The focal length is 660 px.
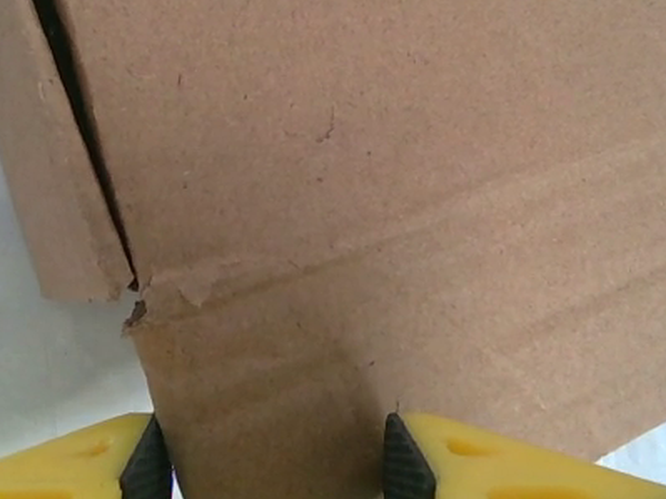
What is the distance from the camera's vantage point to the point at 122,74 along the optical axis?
0.074m

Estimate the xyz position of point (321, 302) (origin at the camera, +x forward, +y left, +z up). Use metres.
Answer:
(0.089, 0.002, -0.007)

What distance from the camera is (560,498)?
0.073 metres

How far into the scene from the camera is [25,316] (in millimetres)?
121

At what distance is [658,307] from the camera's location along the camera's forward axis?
125 mm

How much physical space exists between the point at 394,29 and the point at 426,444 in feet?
0.191

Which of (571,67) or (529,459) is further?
(571,67)

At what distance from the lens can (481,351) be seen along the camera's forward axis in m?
0.103

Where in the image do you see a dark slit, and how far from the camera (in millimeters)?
(47, 15), 74 millimeters

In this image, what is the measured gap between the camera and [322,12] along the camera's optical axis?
3.54 inches

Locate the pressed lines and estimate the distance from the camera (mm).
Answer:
(548, 249), 111 mm

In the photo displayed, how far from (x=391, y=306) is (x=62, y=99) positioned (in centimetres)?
5.2

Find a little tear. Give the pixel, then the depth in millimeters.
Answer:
(147, 296), 76 millimeters

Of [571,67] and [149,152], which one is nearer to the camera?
[149,152]

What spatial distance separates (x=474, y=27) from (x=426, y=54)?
1.1cm

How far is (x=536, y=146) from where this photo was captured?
11.1cm

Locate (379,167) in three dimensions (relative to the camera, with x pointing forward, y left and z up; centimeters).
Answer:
(9.4, -0.7, 1.2)

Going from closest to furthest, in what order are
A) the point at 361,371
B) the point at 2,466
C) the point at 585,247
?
the point at 2,466, the point at 361,371, the point at 585,247

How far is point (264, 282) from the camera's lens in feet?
0.277
